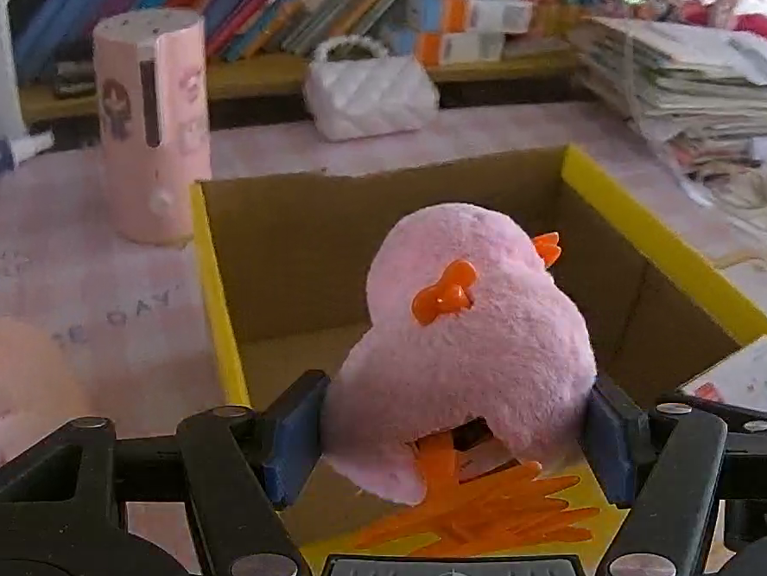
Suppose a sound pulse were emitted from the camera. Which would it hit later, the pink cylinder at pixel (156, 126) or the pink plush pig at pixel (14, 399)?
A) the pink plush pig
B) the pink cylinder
B
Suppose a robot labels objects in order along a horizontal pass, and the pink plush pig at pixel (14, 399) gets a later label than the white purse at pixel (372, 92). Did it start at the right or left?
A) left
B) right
B
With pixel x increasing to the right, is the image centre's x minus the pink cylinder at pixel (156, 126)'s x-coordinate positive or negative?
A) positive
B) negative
A
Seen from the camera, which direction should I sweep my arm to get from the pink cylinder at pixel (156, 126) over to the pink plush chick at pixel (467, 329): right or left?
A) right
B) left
A
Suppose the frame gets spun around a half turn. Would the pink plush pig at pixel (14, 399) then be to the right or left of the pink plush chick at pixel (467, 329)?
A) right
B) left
A
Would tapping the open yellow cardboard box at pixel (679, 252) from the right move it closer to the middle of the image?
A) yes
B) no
A
